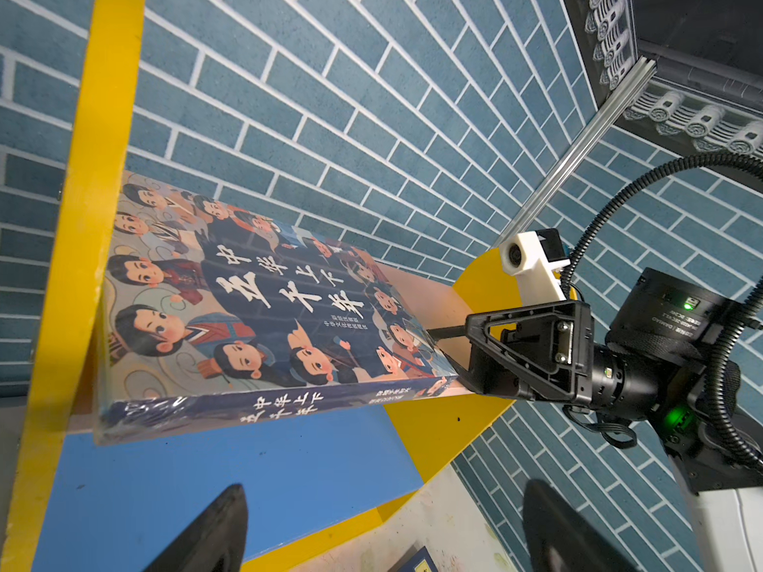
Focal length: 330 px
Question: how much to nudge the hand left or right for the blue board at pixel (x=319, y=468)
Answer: That's 90 millimeters left.

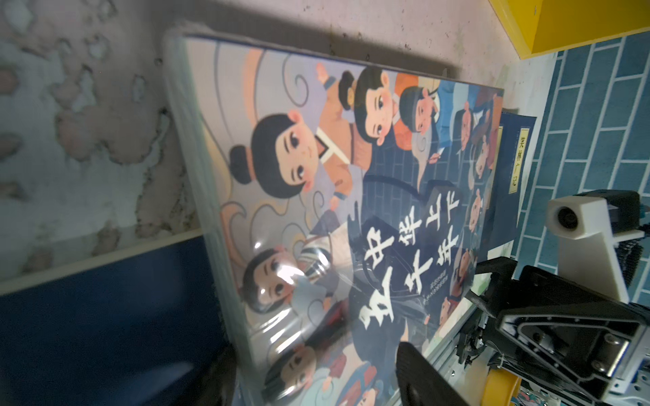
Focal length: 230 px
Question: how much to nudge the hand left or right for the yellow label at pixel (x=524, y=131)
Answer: That's 316 millimeters right.

